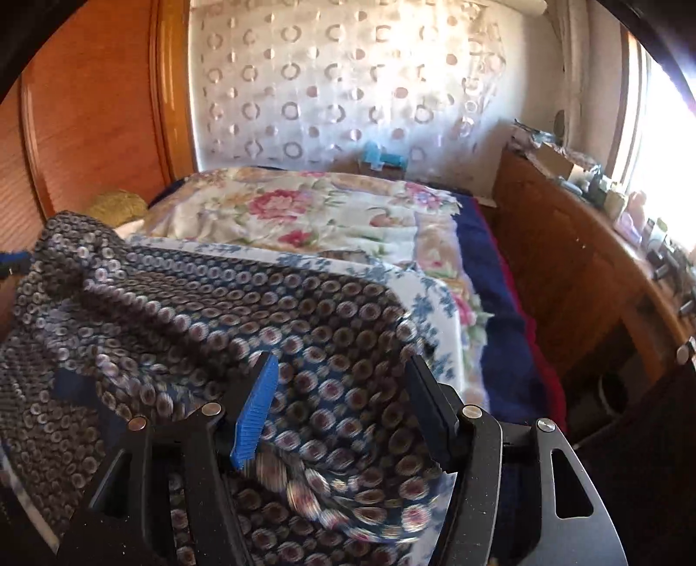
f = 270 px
which is nearer, pixel [511, 241] or pixel [356, 405] -> Pixel [356, 405].
Find the distance between pixel [515, 462] and the camera. -> 0.2 ft.
Guess how far pixel [430, 176] is from the lens. -> 5.7 ft.
Estimate depth: pixel [421, 65]. -> 4.0 ft.
From this vantage point, how far off is pixel [315, 74]? -> 4.5 ft.
distance camera pixel [457, 79] -> 4.0 ft.
Length of the straight line joining pixel [315, 74] and pixel [457, 79]? -> 3.1 ft.
